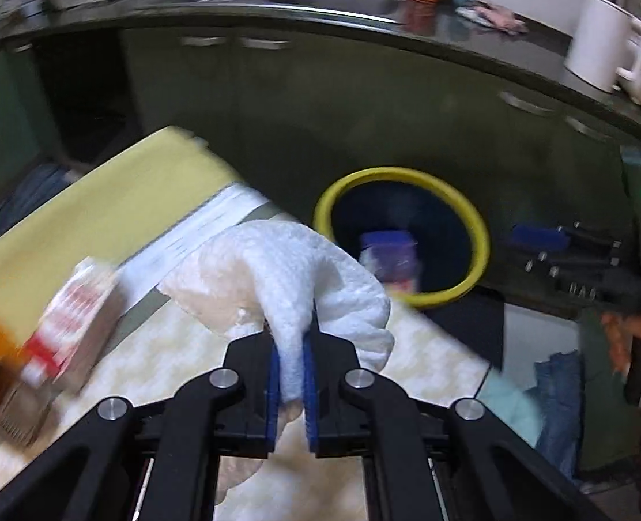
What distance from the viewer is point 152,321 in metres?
0.296

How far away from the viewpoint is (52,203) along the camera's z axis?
33.7 cm

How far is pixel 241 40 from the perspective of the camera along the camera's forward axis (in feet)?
2.396

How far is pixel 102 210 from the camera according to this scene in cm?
35.9

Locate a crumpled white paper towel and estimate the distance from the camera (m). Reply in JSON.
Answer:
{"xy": [292, 284], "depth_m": 0.113}

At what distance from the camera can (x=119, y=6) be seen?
0.834 metres

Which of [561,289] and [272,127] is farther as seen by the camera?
[272,127]

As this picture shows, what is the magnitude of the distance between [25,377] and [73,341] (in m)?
0.064

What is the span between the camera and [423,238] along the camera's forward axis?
0.576 m

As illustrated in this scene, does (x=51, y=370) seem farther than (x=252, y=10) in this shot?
No

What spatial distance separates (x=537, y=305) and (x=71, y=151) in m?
2.133

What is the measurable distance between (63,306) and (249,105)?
30.90 inches

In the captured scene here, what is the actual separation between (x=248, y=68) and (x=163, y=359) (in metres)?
0.774

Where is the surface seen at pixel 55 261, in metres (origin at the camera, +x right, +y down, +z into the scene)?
(-0.290, 0.009, 0.313)

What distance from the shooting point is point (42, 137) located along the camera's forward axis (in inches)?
51.22

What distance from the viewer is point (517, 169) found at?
0.778 metres

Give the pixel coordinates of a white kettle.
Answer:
(600,42)

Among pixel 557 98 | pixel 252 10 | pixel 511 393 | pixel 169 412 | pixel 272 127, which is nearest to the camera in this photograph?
pixel 169 412

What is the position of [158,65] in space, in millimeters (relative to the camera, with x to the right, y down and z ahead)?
(-468, -566, 845)
